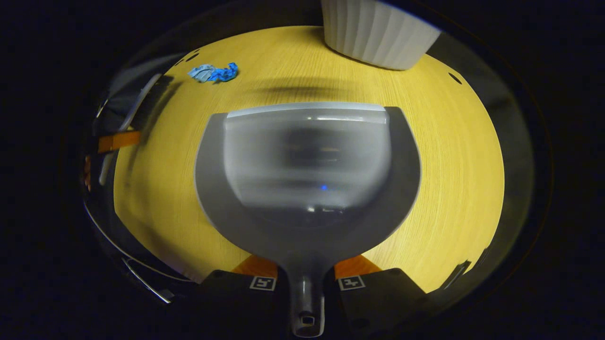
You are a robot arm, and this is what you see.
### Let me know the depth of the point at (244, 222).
The range from the camera to the point at (244, 222) is 12.2 centimetres.

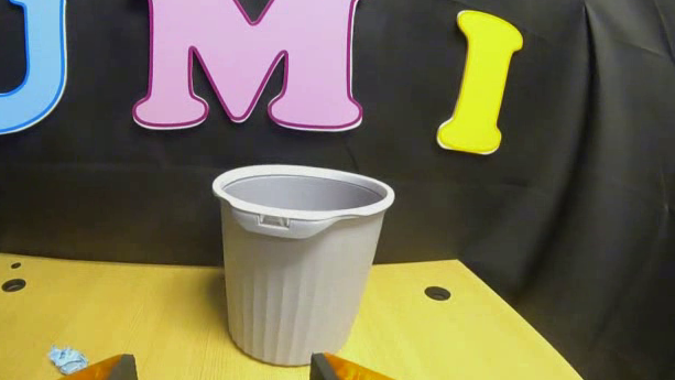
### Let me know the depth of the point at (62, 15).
The range from the camera to the point at (62, 15) is 34.5 centimetres.

